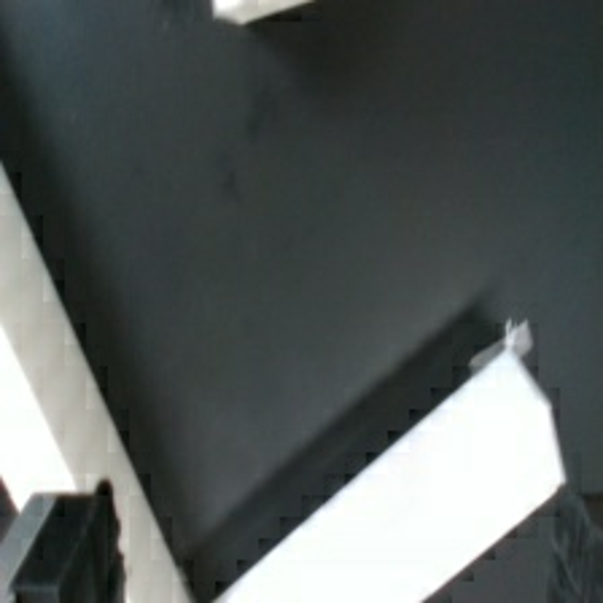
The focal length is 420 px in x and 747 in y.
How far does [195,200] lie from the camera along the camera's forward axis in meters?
0.160

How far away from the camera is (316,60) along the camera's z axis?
15.3 cm

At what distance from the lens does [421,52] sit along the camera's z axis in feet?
0.506

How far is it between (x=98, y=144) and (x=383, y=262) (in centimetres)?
10.9

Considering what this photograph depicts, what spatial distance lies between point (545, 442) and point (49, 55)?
19.0 cm

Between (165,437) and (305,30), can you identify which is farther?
(165,437)

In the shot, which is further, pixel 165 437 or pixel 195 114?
pixel 165 437

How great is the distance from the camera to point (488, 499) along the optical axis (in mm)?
154

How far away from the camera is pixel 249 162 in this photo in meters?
0.158

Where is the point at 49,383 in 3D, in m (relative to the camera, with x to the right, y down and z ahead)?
(-0.090, 0.017, 0.150)

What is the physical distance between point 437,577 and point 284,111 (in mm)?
112

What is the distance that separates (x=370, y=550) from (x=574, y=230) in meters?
0.107

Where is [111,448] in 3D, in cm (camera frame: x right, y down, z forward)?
(-7.7, 3.4, 17.0)

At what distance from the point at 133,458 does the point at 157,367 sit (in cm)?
2.6

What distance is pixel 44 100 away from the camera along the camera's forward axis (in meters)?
0.151

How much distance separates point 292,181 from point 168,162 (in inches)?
1.80

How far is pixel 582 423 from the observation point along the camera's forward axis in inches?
7.29

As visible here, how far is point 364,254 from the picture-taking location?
16.7cm

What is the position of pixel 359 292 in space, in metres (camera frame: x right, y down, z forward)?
(0.021, -0.001, 0.170)

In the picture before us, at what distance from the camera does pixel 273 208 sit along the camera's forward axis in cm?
16.2
